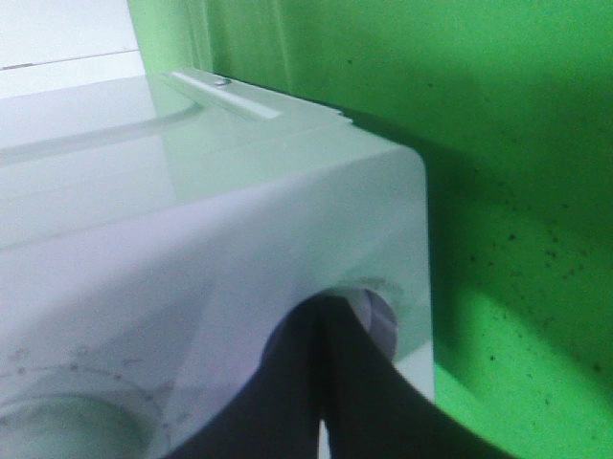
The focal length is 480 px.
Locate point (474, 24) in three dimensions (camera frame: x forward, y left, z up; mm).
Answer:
(102, -35, 39)

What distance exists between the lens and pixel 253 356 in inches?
4.01

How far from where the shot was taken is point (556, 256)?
97 mm

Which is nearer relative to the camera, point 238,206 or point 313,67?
point 238,206

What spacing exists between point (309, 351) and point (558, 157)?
0.060m

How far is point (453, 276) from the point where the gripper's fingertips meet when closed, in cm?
4.3

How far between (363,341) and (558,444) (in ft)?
0.172

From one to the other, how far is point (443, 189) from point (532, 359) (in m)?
0.045

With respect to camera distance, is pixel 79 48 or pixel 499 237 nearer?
pixel 499 237

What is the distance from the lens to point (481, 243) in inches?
4.58

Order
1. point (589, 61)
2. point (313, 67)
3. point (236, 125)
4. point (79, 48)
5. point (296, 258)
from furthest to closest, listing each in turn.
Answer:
point (79, 48)
point (313, 67)
point (236, 125)
point (296, 258)
point (589, 61)

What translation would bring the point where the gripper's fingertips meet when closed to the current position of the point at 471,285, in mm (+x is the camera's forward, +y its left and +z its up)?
(3, -42, 12)

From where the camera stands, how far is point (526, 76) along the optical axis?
92 mm

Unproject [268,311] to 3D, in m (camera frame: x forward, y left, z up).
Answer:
(0.101, 0.008, -0.021)

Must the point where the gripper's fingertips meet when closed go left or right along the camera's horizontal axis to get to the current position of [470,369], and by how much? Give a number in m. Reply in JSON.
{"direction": "right", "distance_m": 0.044}

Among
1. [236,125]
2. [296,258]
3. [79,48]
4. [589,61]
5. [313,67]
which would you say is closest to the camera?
[589,61]

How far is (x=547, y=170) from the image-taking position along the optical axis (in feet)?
0.308

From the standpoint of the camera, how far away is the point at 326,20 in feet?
0.542

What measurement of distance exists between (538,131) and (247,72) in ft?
0.616

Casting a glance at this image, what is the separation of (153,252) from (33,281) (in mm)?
20

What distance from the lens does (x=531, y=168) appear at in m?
0.097

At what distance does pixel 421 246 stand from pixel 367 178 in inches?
0.88

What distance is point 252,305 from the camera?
0.099m

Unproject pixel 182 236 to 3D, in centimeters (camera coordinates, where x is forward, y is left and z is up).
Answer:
(9.0, 2.3, -0.5)

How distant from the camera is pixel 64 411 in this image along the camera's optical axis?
0.288 ft

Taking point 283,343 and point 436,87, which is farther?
point 436,87

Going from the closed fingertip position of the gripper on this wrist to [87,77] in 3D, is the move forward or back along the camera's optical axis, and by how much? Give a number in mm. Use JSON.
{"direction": "forward", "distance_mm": 603}
